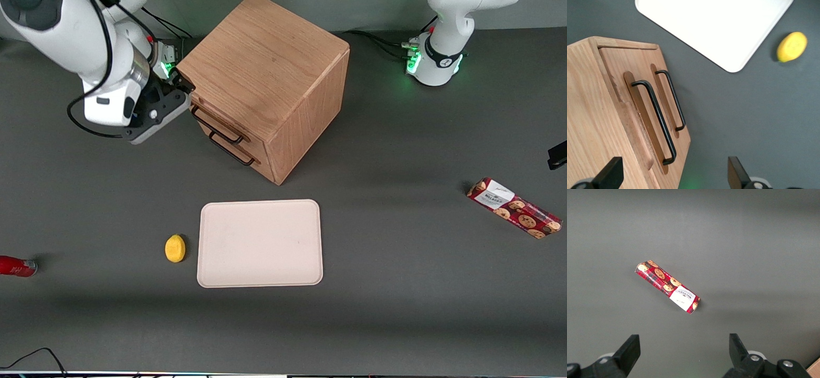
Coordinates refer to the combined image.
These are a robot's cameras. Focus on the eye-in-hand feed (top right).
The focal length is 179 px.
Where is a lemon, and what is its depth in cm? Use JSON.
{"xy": [792, 47], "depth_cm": 45.9}
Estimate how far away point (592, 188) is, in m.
0.10
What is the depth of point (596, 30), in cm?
57.8
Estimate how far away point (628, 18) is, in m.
0.55
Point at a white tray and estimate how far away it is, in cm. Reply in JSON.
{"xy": [719, 21], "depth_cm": 50.4}
